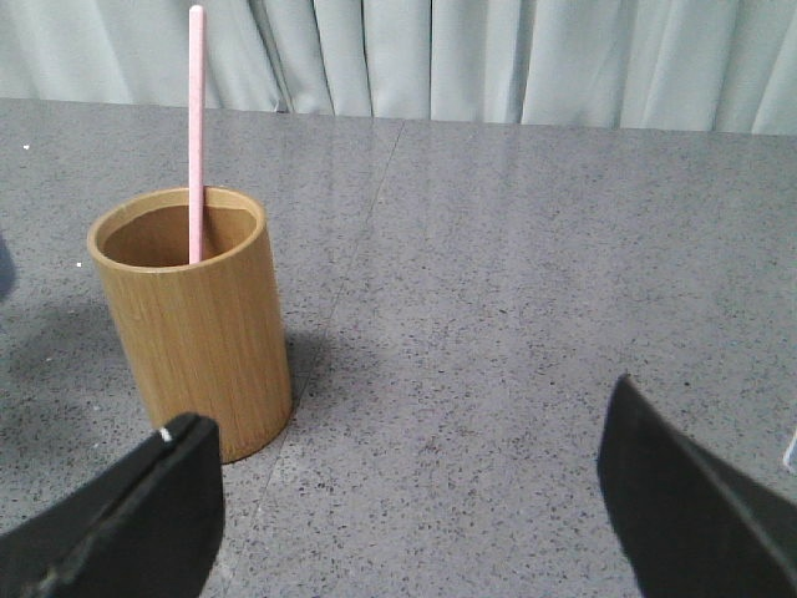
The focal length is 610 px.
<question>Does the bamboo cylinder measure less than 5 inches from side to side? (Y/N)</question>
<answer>Y</answer>
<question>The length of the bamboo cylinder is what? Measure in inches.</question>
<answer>5.9 inches</answer>
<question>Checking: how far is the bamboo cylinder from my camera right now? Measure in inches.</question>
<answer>11.2 inches</answer>
